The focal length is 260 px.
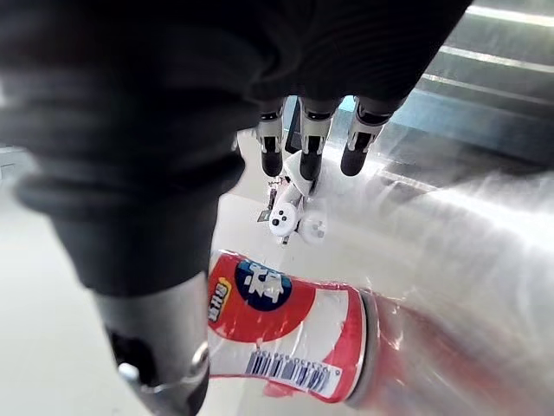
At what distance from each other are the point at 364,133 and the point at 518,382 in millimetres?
205

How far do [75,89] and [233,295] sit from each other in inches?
3.24

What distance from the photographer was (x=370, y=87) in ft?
0.274

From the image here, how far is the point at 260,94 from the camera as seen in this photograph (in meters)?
0.083

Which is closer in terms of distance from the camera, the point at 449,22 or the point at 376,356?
the point at 449,22

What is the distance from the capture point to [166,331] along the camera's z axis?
0.069 m

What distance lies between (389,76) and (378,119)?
0.169 feet

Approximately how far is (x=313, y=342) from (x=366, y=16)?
0.107 meters

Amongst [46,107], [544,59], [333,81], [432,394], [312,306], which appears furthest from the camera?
[544,59]

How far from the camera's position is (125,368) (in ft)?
0.229

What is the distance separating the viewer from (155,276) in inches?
2.45

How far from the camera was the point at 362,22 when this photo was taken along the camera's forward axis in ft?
0.203

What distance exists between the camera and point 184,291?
6.8 cm

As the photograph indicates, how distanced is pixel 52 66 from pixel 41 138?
0.043 ft

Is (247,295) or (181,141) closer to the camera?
(181,141)

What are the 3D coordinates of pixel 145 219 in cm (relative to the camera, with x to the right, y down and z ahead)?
(-2.6, 0.0, 5.4)

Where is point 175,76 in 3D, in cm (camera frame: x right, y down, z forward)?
(-1.6, -2.4, 4.4)

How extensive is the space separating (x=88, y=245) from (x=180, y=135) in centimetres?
3.1

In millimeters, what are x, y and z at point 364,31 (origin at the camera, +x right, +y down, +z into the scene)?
(23, -46, 64)

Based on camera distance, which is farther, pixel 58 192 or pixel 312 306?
pixel 312 306

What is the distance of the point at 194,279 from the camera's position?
0.069 m

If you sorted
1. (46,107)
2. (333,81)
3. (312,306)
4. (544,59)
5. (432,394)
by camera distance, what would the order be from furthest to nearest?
(544,59) → (432,394) → (312,306) → (333,81) → (46,107)

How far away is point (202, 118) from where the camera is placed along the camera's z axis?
50 mm
